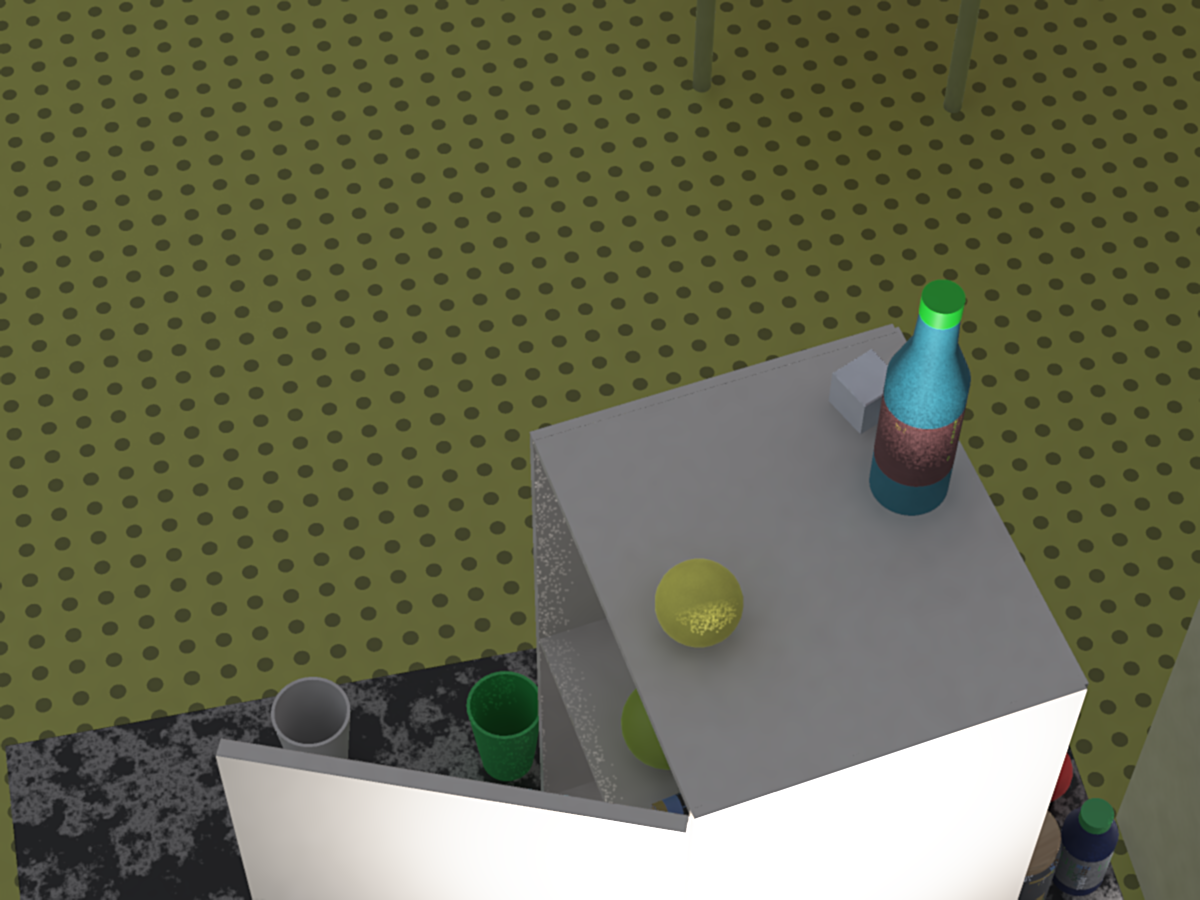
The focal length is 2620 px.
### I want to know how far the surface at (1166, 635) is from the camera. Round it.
The camera sees the surface at (1166, 635) at a depth of 3.4 m.

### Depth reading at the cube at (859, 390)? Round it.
The picture puts the cube at (859, 390) at a depth of 2.0 m.

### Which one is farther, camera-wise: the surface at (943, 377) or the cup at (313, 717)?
Looking at the surface at (943, 377) and the cup at (313, 717), the one further back is the cup at (313, 717).

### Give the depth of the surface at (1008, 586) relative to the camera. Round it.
The surface at (1008, 586) has a depth from the camera of 1.9 m.

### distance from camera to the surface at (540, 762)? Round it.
The surface at (540, 762) appears at a camera distance of 2.5 m.

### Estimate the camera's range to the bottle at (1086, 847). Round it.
Along the camera's viewing axis, the bottle at (1086, 847) is 2.4 m out.

